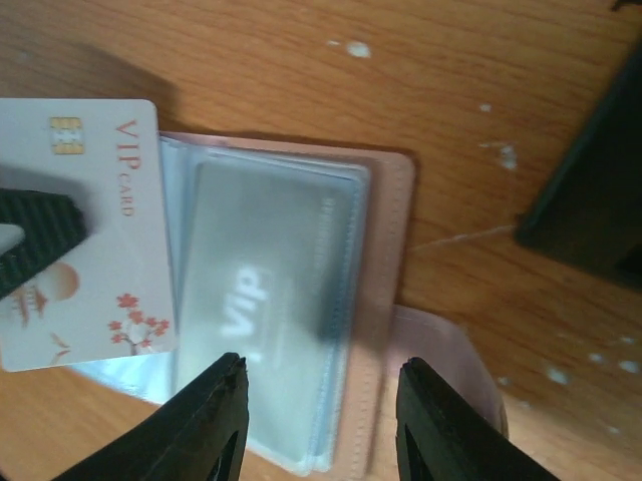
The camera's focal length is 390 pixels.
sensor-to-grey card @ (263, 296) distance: 12 cm
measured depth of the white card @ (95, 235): 12 cm
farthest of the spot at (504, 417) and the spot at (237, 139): The spot at (237, 139)
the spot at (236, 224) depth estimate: 12 cm
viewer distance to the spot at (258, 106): 12 cm
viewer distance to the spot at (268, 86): 12 cm
